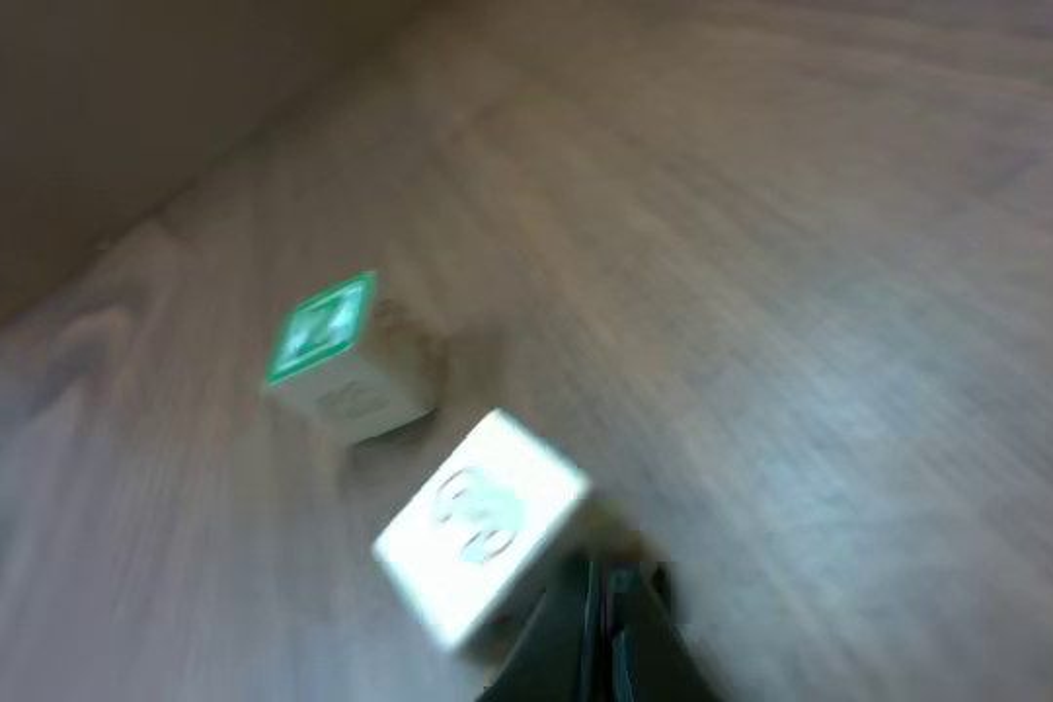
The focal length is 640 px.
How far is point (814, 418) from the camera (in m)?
0.12
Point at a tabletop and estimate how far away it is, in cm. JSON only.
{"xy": [921, 233], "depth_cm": 13.0}
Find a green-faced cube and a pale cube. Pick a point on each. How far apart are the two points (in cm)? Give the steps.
Green-faced cube: at (346, 361), depth ≈ 15.3 cm
Pale cube: at (480, 527), depth ≈ 8.4 cm
Gap in the image plane ≈ 5.0 cm
Depth gap = 15.3 - 8.4 = 6.9 cm
Straight-line distance = sqrt(gap in the image plane^2 + depth gap^2) = sqrt(5.0^2 + 6.9^2) = 8.5 cm
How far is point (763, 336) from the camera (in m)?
0.13
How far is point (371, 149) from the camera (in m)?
0.33
